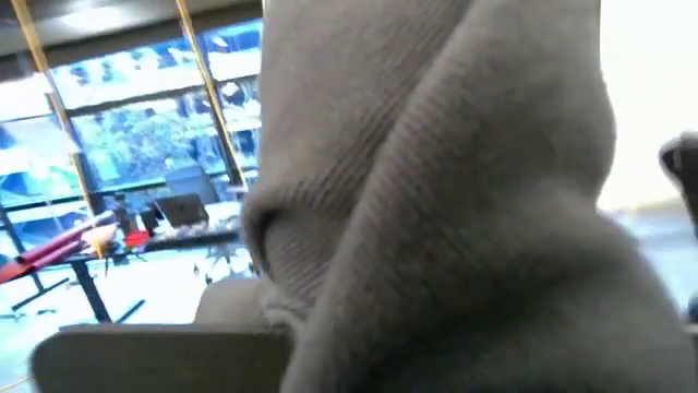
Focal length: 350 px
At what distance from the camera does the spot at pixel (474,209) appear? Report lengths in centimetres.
5.9 centimetres
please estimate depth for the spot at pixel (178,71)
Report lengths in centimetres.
297.5 centimetres
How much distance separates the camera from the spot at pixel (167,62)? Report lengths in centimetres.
295.8 centimetres
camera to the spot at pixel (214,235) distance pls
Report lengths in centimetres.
214.6 centimetres
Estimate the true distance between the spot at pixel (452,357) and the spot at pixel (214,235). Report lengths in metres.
2.266 metres
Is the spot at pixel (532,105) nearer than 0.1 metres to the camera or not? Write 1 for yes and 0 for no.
1
